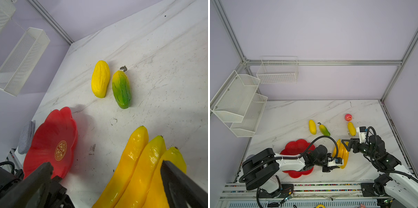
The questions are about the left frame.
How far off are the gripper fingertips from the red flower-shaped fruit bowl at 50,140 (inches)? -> 15.8in
